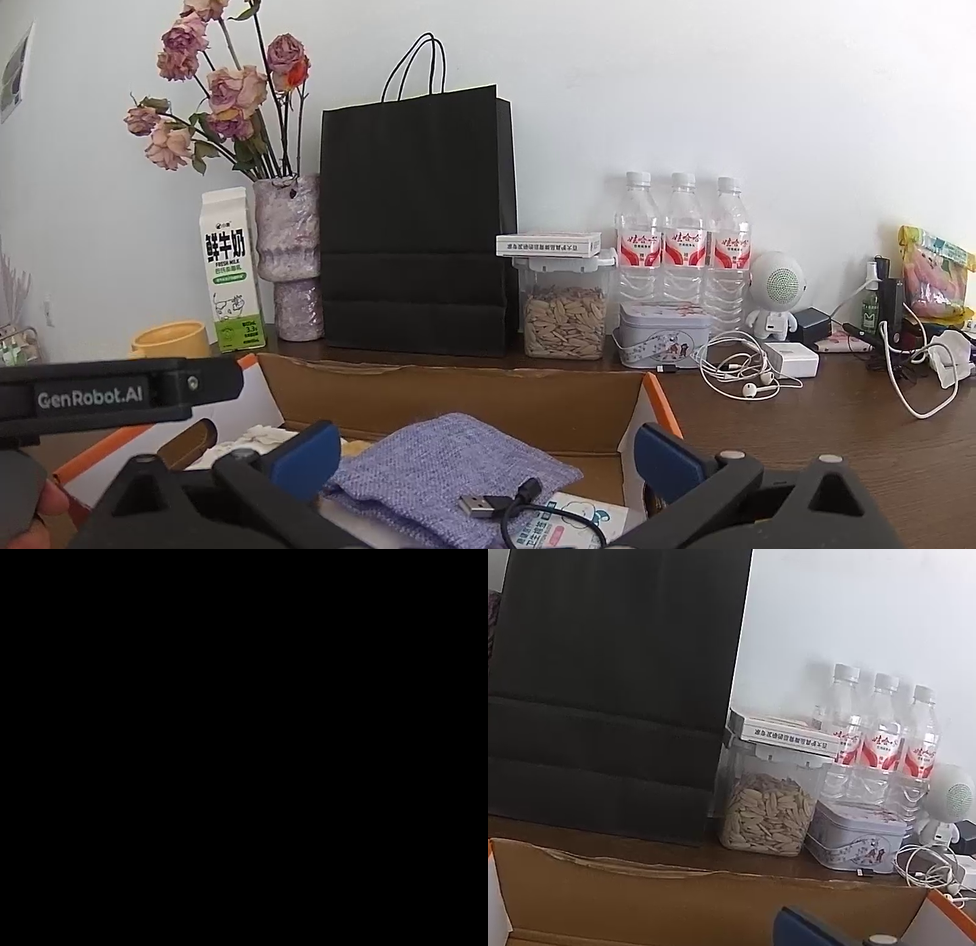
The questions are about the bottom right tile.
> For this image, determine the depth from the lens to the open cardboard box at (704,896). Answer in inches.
12.3
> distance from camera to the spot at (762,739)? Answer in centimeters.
47.1
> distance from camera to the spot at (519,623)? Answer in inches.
18.4
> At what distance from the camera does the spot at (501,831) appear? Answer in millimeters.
454
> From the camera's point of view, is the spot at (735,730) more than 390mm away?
Yep.
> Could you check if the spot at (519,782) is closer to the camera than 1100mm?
Yep.
